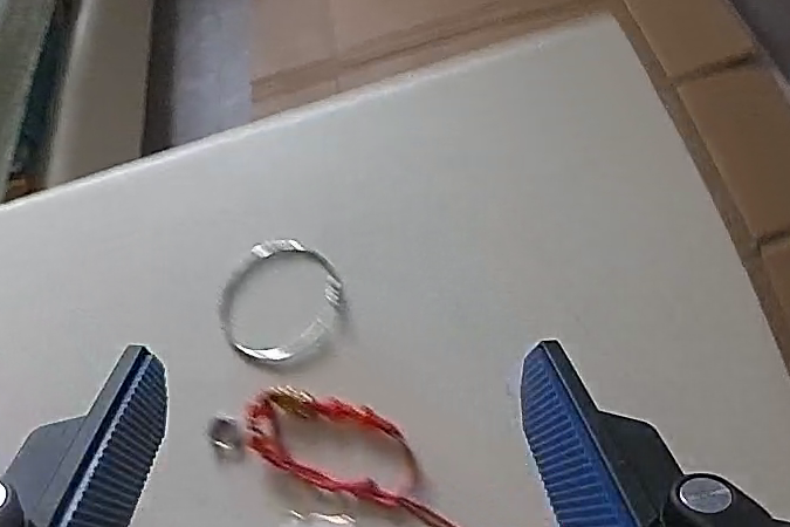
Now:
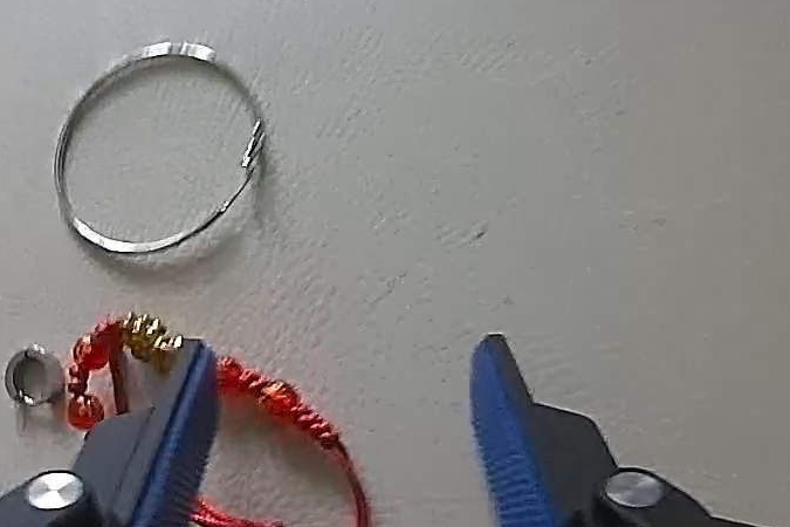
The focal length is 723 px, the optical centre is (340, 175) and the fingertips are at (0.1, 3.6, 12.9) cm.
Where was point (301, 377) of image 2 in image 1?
[378, 404]
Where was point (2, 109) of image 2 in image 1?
[170, 290]
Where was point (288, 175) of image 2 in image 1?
[356, 305]
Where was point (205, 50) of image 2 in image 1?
[300, 245]
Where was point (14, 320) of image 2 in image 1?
[205, 403]
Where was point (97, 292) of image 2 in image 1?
[255, 380]
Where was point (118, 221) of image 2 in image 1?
[262, 343]
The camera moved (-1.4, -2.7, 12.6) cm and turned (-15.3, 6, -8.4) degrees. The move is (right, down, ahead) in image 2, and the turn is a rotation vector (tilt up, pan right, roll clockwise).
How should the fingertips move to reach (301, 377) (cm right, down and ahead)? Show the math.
In image 1: (378, 404)
Lens distortion: small
Without the rotation = (378, 404) rotated by (15.3, -6, 8.4) degrees = (283, 202)
Parallax in y = 202 - 377 = -175 px
Pixels from centre = 202 - 175 = 27 px
Depth = (focal length * move down - pixels from centre * move ahead) / parallax = (723 * (-2.7) - 27 * 12.6) / (-175) = (-1952.1 - 340.2) / (-175) = -2292.3 / (-175) = 13.1 cm
Right of the camera = (x - centre x) * depth / focal length = (301 - 340) * 13.1 / 723 = -0.7 cm
Down from the camera = (y - centre y) * depth / focal length = (377 - 175) * 13.1 / 723 = 3.7 cm
Offset = (right, down, depth) - fingertips = (-0.7, 3.7, 13.1) - (0.1, 3.6, 12.9) = (-0.8, 0.1, 0.2) cm
Between the fingers? yes
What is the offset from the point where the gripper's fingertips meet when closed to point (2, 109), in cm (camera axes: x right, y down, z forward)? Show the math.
In image 1: (170, 290)
Lens distortion: too large to triangulate
Depth by eye ~ 17.2 cm
Right of the camera ~ -8.8 cm
Down from the camera ~ -1.7 cm
Offset = (right, down, depth) - fingertips = (-8.8, -1.7, 17.2) - (0.1, 3.6, 12.9) = (-8.9, -5.3, 4.3) cm
Between the fingers? no
